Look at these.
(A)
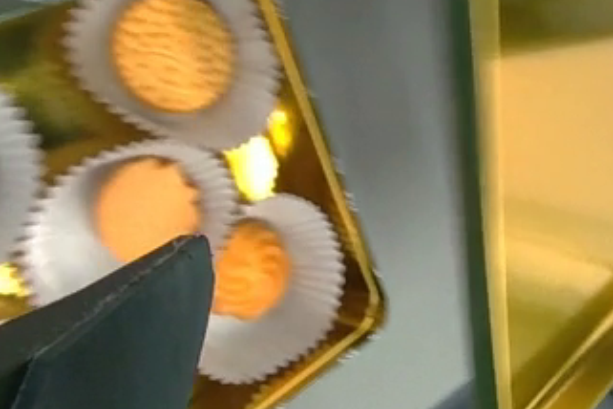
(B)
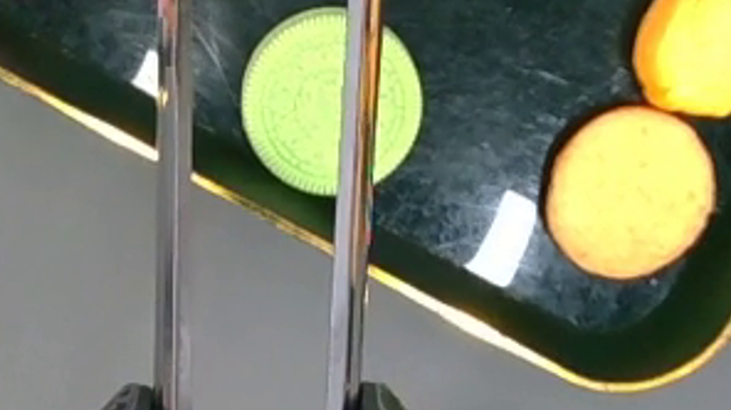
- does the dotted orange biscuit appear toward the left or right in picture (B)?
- Right.
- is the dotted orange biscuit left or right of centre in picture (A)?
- Left.
